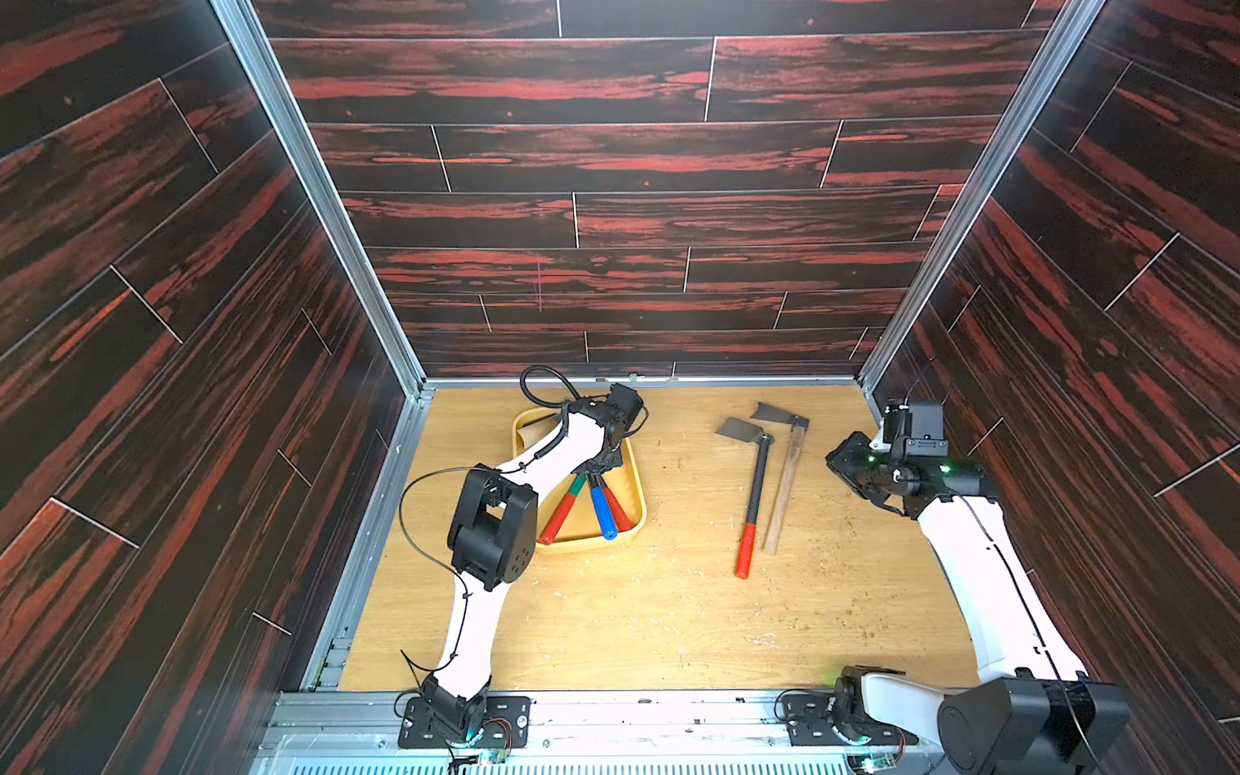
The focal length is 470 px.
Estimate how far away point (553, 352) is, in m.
1.192
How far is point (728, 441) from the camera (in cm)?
111.5
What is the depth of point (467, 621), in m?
0.601
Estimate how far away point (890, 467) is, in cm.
58.3
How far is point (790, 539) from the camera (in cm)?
95.7
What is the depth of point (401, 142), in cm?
80.5
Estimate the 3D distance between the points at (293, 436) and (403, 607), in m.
0.358
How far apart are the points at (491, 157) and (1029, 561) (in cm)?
112.7
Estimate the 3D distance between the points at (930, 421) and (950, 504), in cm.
12.3
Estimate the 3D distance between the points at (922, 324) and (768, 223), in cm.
44.7
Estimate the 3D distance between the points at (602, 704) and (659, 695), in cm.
9.5
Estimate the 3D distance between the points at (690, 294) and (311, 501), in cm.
85.4
